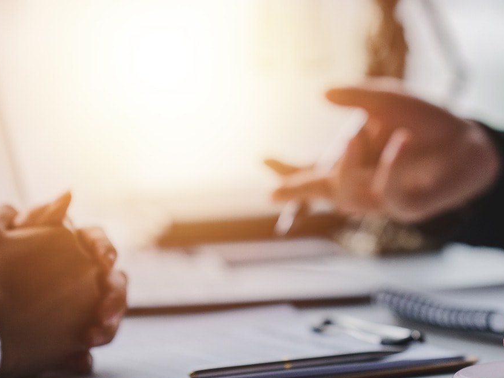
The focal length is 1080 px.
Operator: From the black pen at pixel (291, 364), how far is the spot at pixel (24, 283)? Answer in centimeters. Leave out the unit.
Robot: 16.4
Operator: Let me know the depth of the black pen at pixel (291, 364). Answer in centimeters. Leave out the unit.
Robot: 61.6
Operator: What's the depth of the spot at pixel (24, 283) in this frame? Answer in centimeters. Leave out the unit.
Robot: 63.1
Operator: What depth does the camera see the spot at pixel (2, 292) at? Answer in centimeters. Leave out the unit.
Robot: 62.7
